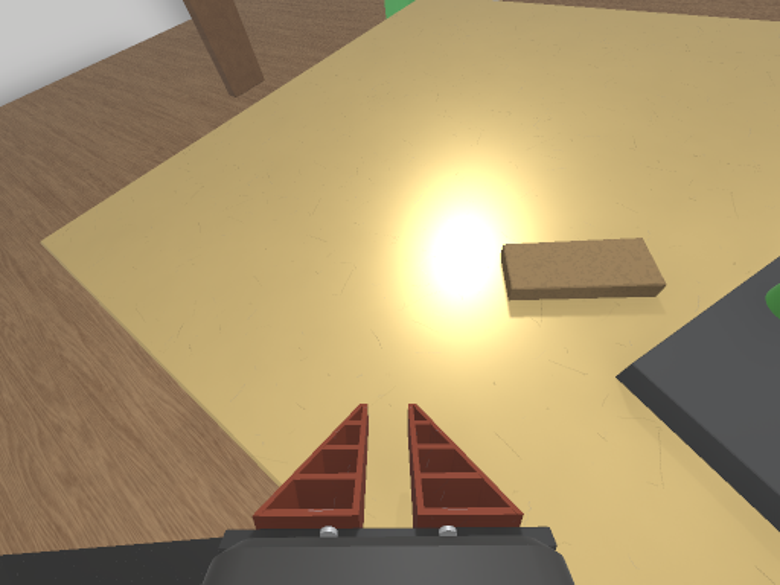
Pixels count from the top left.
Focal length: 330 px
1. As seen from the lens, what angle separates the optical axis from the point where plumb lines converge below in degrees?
35
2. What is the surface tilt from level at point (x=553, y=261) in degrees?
0
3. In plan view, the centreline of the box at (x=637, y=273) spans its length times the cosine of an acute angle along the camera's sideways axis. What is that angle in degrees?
3
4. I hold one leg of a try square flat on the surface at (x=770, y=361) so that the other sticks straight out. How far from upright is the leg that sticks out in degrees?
0
